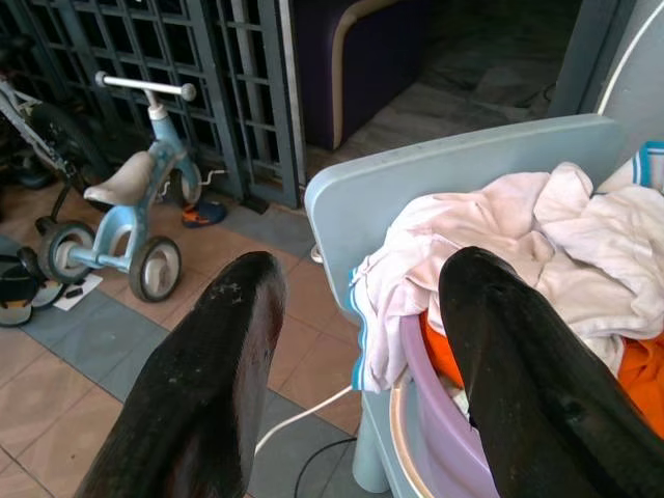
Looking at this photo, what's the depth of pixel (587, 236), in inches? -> 13.5 inches
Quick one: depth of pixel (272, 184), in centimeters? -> 137.2 centimeters
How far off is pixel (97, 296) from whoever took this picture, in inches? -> 44.8 inches
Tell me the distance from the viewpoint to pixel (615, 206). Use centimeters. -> 35.6 centimeters
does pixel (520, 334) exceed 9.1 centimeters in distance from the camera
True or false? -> False
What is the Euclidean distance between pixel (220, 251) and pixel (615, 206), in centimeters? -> 105.0 centimeters
